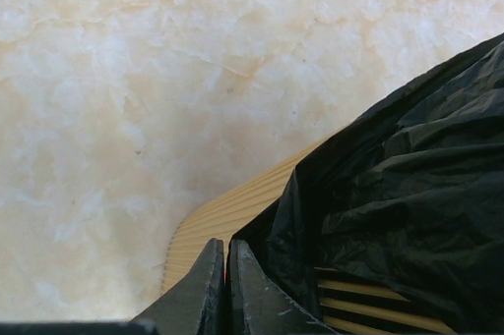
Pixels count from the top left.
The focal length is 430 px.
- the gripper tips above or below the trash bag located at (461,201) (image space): Below.
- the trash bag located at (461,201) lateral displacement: Right by 5.8 cm.
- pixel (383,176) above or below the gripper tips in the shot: Above.
